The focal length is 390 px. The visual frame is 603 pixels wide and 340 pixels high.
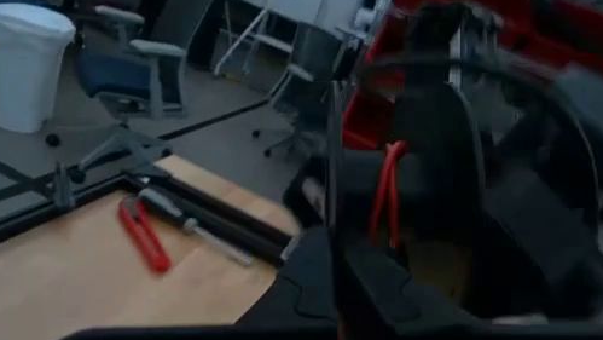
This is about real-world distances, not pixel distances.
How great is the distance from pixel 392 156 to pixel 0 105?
8.684 feet

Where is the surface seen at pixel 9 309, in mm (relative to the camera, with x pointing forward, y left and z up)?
(374, 285, -136)

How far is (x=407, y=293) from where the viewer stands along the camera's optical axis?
0.219 feet

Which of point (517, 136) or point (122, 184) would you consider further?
point (122, 184)

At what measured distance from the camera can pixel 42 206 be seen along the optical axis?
50.1 centimetres

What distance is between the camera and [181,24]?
2054 millimetres

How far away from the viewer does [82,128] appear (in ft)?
8.084

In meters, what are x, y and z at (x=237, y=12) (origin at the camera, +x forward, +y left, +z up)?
(5.098, 0.833, 2.034)

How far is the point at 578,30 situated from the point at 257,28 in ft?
13.464

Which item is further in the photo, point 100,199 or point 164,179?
point 164,179

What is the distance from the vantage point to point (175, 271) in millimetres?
503

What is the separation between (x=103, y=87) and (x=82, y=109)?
1.009 m

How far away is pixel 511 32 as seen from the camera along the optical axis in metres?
1.592

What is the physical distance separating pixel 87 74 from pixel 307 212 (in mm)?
2041

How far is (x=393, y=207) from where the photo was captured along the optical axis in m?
0.116

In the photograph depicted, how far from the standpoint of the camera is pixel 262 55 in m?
5.200

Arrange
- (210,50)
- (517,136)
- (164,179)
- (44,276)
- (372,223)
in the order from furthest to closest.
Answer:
(210,50) → (164,179) → (44,276) → (517,136) → (372,223)

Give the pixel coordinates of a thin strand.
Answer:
[392, 186]
